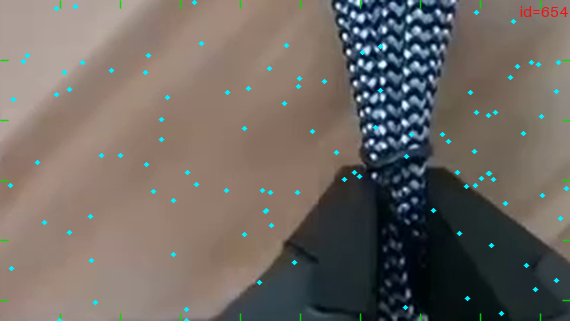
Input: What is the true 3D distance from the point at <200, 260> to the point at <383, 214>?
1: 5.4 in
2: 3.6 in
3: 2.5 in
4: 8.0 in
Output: 3
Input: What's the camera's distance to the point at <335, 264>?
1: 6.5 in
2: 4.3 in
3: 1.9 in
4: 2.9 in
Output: 4
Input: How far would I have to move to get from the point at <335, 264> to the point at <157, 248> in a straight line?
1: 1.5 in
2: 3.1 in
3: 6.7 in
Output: 2
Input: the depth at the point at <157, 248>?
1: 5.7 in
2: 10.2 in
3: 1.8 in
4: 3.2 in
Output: 1
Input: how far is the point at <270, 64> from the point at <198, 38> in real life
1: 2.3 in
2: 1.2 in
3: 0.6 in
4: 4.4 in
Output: 3
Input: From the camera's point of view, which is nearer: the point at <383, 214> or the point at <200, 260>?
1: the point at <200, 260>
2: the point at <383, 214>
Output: 2
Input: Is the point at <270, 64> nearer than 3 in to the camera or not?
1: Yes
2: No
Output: 2
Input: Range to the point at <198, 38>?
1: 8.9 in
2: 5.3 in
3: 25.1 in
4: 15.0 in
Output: 2
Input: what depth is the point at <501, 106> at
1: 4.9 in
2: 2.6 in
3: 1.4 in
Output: 1
